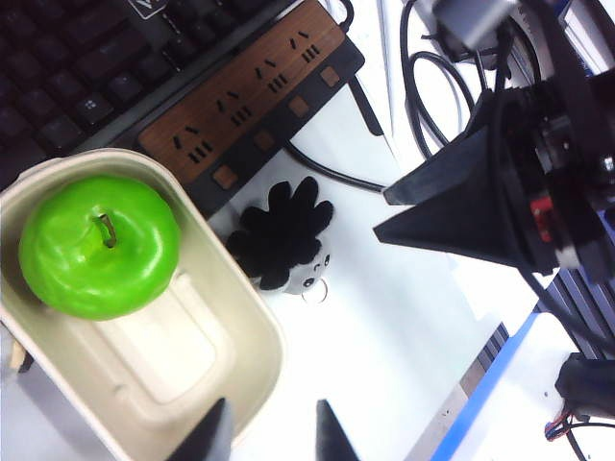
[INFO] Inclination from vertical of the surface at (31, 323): 15°
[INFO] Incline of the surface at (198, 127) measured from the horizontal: 2°
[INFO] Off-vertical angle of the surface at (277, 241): 38°
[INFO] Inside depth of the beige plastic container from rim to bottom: 0.049 m
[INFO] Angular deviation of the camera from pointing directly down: 31°
